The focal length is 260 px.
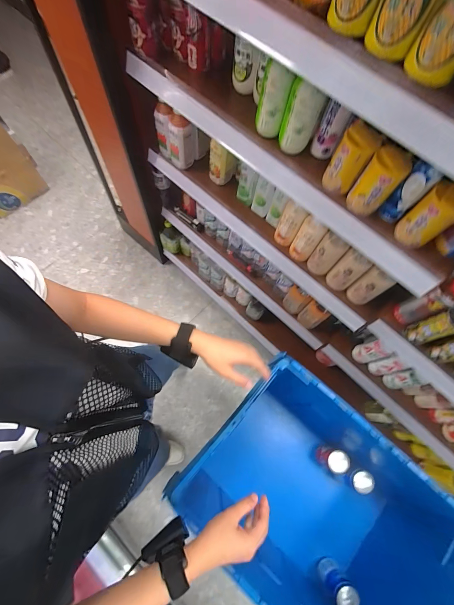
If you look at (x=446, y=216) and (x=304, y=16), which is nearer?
(x=304, y=16)

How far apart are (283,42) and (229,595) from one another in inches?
65.24

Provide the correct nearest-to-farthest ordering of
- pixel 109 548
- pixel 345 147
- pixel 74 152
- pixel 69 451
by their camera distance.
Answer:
pixel 69 451 < pixel 345 147 < pixel 109 548 < pixel 74 152

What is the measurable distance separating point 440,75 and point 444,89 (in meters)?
0.070

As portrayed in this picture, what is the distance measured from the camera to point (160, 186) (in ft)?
3.483

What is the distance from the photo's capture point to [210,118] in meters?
0.627

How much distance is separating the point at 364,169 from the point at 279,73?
22.1 cm

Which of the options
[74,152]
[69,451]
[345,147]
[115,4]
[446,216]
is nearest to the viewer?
[69,451]

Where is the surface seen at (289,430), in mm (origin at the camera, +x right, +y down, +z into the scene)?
(211, 434, 838)

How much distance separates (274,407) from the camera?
2.759 ft

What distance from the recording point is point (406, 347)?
26.94 inches

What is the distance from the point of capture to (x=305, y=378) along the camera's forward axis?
0.606m

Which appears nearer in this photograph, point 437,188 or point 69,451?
point 69,451

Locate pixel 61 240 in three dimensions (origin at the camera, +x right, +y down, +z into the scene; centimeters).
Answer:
(-94.8, -34.3, 151.7)

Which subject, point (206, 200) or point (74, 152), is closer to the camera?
point (206, 200)

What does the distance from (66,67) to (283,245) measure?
816 mm

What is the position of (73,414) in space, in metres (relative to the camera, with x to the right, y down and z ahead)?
(-0.154, 0.115, 0.252)

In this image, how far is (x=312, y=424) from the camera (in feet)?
2.589

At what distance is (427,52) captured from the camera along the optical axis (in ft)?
1.108

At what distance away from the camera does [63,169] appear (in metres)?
1.740

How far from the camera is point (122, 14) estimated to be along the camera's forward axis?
62.9cm

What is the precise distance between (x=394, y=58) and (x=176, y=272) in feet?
4.047

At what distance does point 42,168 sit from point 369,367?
2175 millimetres
